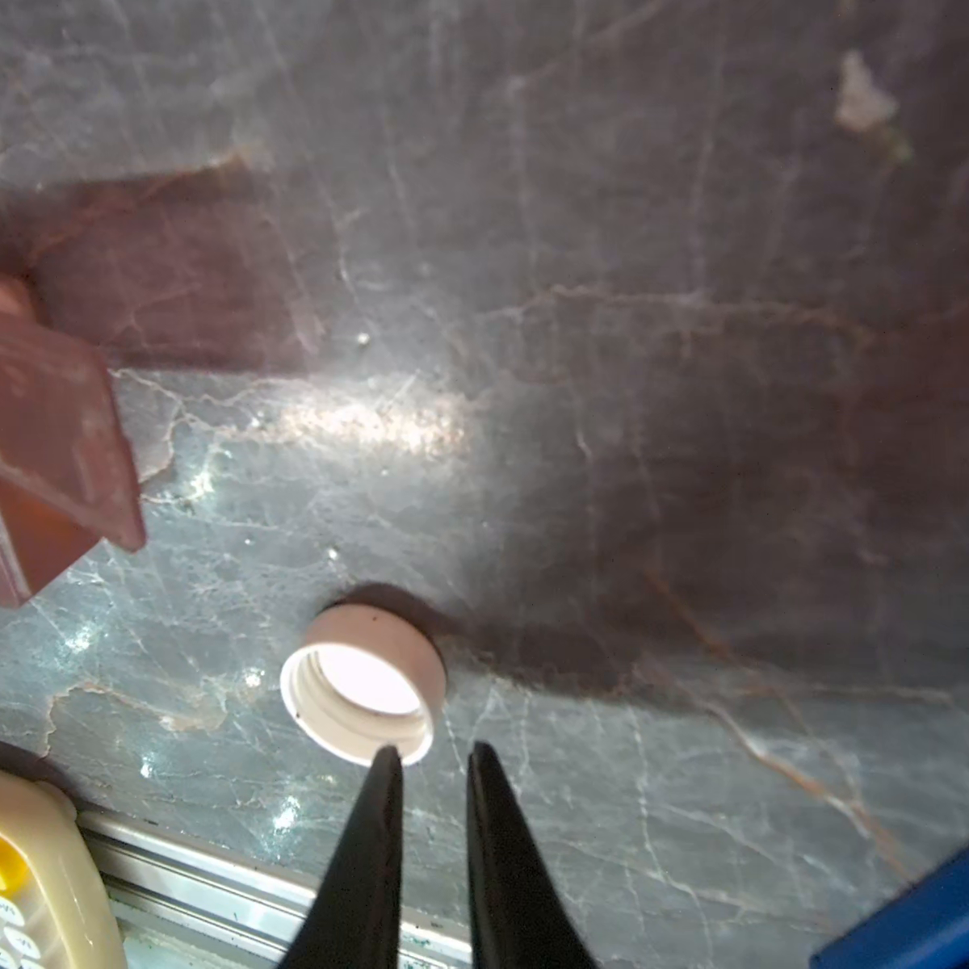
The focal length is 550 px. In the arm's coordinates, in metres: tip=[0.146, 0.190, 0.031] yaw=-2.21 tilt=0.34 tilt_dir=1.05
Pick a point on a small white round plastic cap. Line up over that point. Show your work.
Small white round plastic cap: at (363, 681)
Going straight down, the gripper lands at: (448, 704)
Error right in the image ≈ -0.018 m
Error up in the image ≈ 0.000 m
Image right, in the arm's axes = (cos(yaw), sin(yaw)) = (cos(-2.21), sin(-2.21)) = (-0.597, -0.803)
Image up, in the arm's axes = (-sin(yaw), cos(yaw)) = (0.803, -0.597)
Move = error right × image right + error up × image up = -0.018 × (-0.597, -0.803) + 0.000 × (0.803, -0.597) = (0.011, 0.014) m
Goal = tip + move = (0.146, 0.190) + (0.011, 0.014) = (0.157, 0.204) m
Distance to move = √(0.011² + 0.014²) = 0.018 m
Lined up before the move (within 0.02 m)? 0.018 < 0.02, so yes
